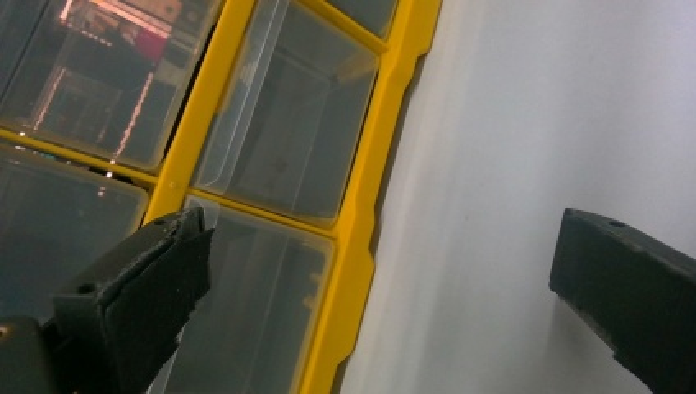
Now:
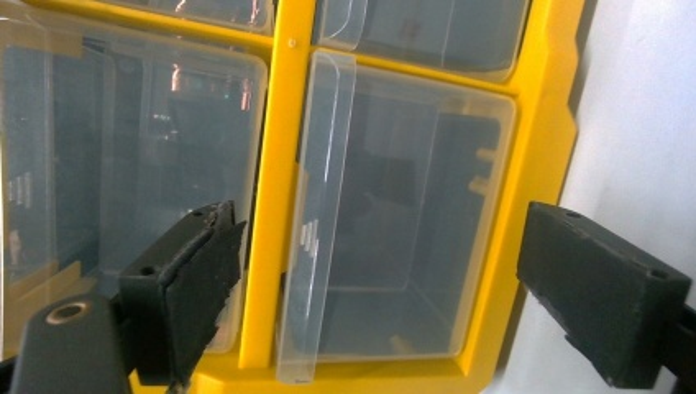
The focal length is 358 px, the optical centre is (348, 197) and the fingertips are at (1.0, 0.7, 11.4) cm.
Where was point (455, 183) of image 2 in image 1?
[293, 297]
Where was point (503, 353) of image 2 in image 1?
out of view
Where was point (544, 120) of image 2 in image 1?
[351, 258]
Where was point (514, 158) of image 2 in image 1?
[331, 283]
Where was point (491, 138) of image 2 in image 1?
[319, 265]
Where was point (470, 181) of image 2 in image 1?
[304, 297]
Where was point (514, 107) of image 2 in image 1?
[333, 247]
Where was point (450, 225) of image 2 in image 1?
[283, 333]
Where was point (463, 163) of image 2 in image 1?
[300, 282]
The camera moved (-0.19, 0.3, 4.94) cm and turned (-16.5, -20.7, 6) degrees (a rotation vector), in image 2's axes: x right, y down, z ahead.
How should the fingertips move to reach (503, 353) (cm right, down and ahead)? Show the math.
Same point in image 1: out of view, so can't triangulate
Depth by eye ≈ 17.0 cm
Right of the camera = (x - centre x) × depth / focal length = (503 - 348) × 17.0 / 358 = 7.4 cm
Down from the camera = (y - centre y) × depth / focal length = (353 - 197) × 17.0 / 358 = 7.4 cm
From the fingertips = (right, down, depth) - fingertips = (7.4, 7.4, 17.0) - (1.0, 0.7, 11.4) = (6.4, 6.7, 5.6) cm
If I closed now, would that point be between the fingertips? no
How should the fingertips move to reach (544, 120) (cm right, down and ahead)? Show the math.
Same point in image 1: (351, 258)
Lens distortion: small
Without the rotation = (351, 258) rotated by (16.5, 20.7, -6) degrees = (488, 146)
Parallax in x = 488 - 544 = -56 px
Pixels from centre = 488 - 348 = 140 px
Depth = (focal length × move right - pixels from centre × move ahead) / parallax = (358 × (-0.19) - 140 × 4.94) / (-56) = (-68.02 - 691.6) / (-56) = -759.62 / (-56) = 13.6 cm
Right of the camera = (x - centre x) × depth / focal length = (544 - 348) × 13.6 / 358 = 7.4 cm
Down from the camera = (y - centre y) × depth / focal length = (120 - 197) × 13.6 / 358 = -2.9 cm
From the fingertips = (right, down, depth) - fingertips = (7.4, -2.9, 13.6) - (1.0, 0.7, 11.4) = (6.4, -3.6, 2.2) cm
If I closed now, would that point be between the fingertips? no
